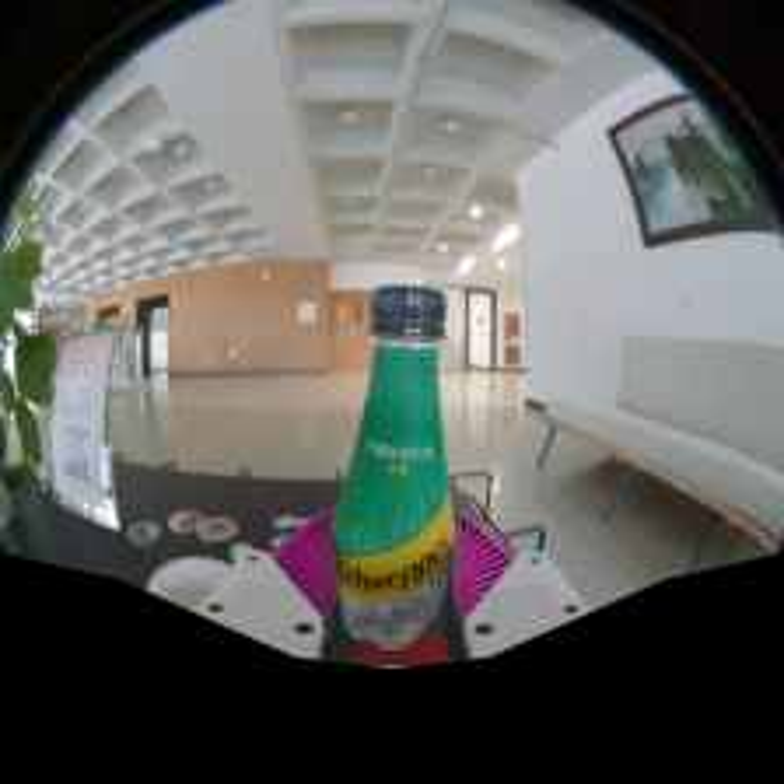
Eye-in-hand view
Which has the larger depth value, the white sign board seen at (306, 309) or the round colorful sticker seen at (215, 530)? the white sign board
